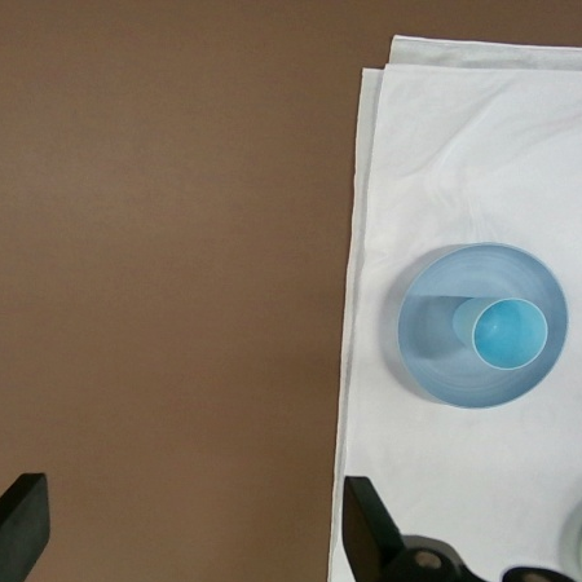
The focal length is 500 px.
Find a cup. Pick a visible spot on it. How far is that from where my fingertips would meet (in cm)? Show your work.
Where the fingertips would meet: at (195, 505), depth ~ 16.4 cm
Cup: at (502, 329), depth ~ 56.2 cm
Forward = object depth - fingertip depth = 56.2 - 16.4 = 39.8 cm
Right of the fingertips ~ 32.2 cm
Down from the fingertips ~ -4.7 cm
Total distance = sqrt(forward**2 + right**2 + down**2) = sqrt(39.8**2 + 32.2**2 + (-4.7)**2) = 51.4 cm
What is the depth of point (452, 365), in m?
0.608
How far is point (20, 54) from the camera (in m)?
0.581
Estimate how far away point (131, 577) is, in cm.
67.9
